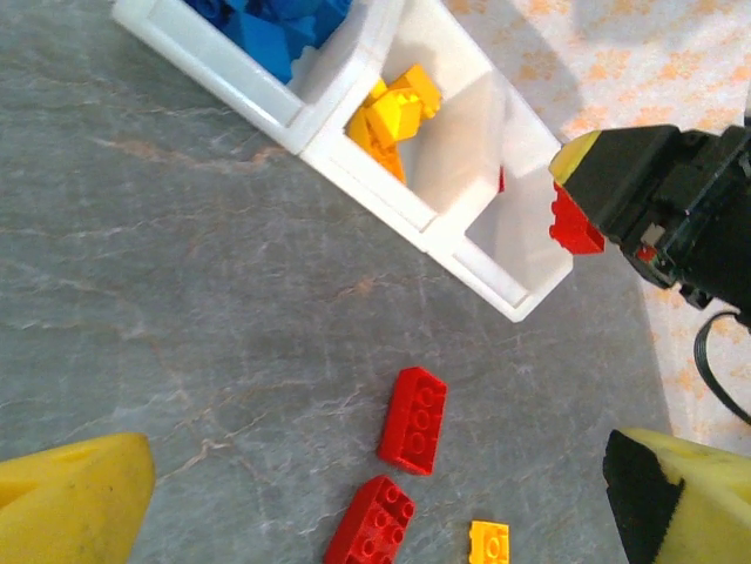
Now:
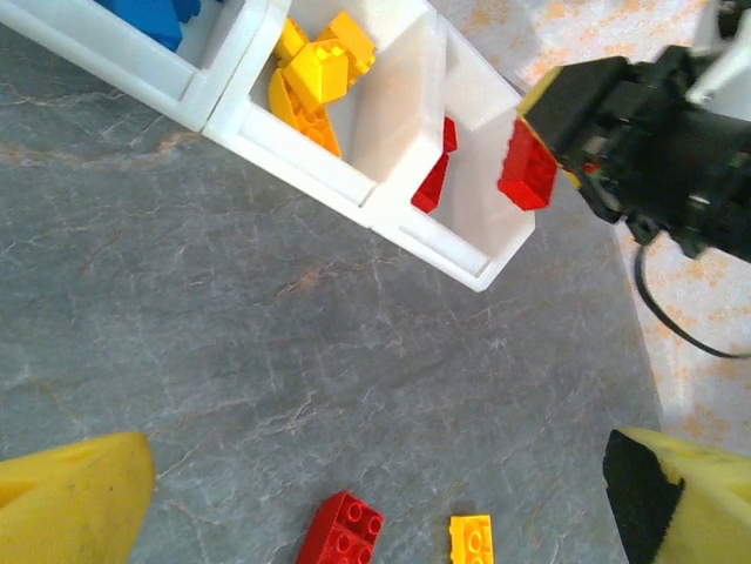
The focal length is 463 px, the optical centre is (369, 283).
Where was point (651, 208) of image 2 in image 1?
moved
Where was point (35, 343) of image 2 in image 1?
[149, 306]
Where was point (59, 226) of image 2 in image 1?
[174, 212]
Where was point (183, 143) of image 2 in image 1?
[272, 156]
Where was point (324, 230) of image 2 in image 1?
[380, 245]
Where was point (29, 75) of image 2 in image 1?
[164, 90]
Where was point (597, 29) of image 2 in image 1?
[635, 92]
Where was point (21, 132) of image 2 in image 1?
[154, 134]
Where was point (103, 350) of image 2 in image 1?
[198, 320]
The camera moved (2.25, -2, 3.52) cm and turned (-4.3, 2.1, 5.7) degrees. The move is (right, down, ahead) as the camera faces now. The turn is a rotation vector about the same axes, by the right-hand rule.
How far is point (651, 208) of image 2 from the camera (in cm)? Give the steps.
In image 1: it moved, so can't triangulate
Depth by eye ≈ 22.9 cm
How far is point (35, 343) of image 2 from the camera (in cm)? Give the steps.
In image 1: (149, 306)
Lens distortion: small
With the camera's turn undone = (149, 306) rotated by (4.3, -2.1, -5.7) degrees = (130, 294)
Parallax in x = 130 − 35 = 95 px
Pixels from centre = 130 − 369 = -239 px
Depth = (focal length × move right − pixels from centre × move ahead) / parallax = (463 × 2.25 − (-239) × 3.52) / 95 = (1041.75 − (-841.28)) / 95 = 1883.03 / 95 = 19.8 cm
